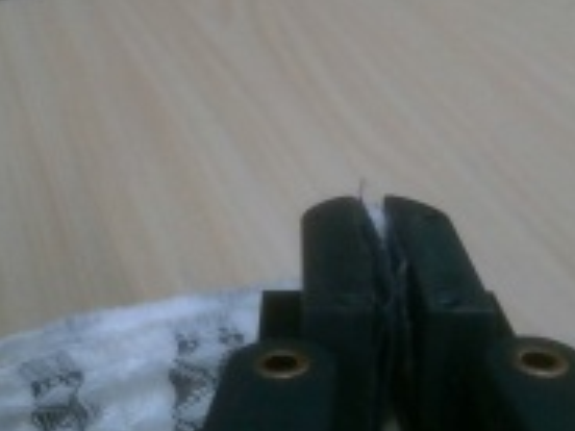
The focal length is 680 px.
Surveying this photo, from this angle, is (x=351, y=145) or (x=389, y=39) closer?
(x=351, y=145)

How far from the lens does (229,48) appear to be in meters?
0.333

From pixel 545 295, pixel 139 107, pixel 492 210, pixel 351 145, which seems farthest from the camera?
pixel 139 107

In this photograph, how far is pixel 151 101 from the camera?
313 mm

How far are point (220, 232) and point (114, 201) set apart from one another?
48 millimetres

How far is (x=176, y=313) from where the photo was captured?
123mm

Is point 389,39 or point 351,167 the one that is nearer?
point 351,167

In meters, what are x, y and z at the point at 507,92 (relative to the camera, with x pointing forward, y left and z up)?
(0.301, -0.099, 0.055)

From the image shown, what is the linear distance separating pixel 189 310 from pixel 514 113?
215 mm

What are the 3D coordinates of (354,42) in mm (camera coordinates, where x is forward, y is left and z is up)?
(329, -33, 85)

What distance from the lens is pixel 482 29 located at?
0.330 meters

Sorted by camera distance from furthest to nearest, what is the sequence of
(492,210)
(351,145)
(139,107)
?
(139,107) > (351,145) > (492,210)

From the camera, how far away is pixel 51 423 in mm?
118

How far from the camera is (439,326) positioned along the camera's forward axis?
72mm

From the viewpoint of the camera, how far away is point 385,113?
11.73 inches

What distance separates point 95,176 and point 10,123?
0.186 feet

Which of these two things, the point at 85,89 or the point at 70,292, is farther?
the point at 85,89

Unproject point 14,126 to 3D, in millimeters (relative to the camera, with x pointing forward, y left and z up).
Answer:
(310, 123, 40)

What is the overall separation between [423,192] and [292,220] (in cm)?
5.4

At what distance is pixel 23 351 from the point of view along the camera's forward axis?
0.123 meters

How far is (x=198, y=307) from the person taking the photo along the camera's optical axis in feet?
0.404

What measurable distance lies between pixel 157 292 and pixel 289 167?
0.076m

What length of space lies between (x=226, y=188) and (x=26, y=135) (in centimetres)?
9.9
